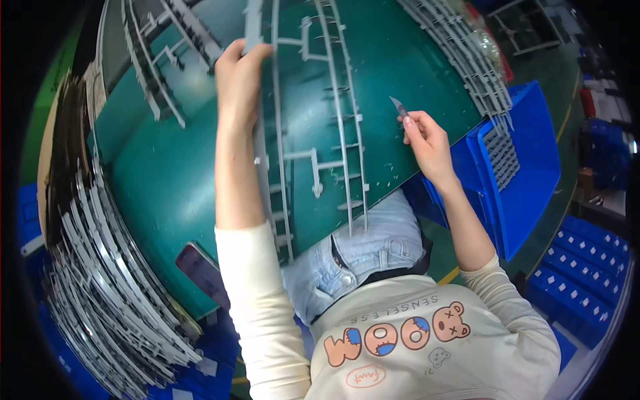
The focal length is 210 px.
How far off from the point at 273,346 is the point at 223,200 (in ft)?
0.548

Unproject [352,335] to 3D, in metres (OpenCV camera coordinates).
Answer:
(0.022, 0.134, 0.178)

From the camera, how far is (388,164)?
0.337 m

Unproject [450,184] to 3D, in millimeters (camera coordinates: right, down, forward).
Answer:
(171, -29, 258)

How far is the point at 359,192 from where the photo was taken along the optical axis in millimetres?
341

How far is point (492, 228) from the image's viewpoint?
43.4 centimetres

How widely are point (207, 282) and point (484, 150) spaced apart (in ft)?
2.070

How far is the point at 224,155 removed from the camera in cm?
18.0

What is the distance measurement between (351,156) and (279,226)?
0.161m

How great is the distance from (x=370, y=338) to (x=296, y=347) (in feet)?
0.295

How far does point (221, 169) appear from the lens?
0.186 metres

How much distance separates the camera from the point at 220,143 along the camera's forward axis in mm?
177

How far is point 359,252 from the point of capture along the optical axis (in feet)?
1.076

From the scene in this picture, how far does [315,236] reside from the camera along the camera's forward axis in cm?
35.1

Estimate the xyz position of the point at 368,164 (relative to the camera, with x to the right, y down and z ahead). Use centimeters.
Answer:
(6.2, -6.7, 33.5)

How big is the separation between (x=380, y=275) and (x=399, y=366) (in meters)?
0.177

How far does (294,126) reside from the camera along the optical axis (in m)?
0.312
